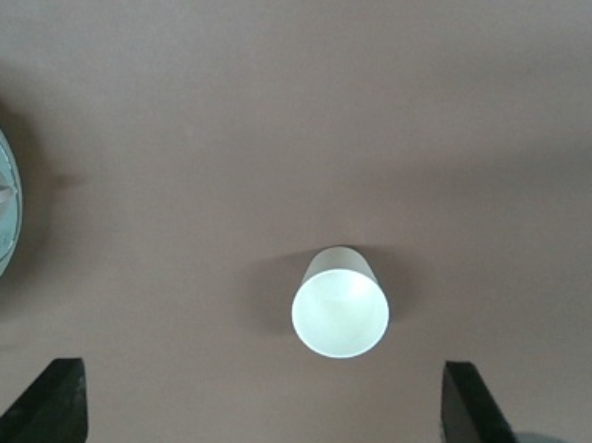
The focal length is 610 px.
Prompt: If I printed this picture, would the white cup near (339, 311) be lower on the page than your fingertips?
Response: no

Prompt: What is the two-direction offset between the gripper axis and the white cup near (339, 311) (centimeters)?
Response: right: 4.0 centimeters, down: 8.0 centimeters

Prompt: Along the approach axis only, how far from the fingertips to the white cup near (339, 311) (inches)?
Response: 12.1 inches

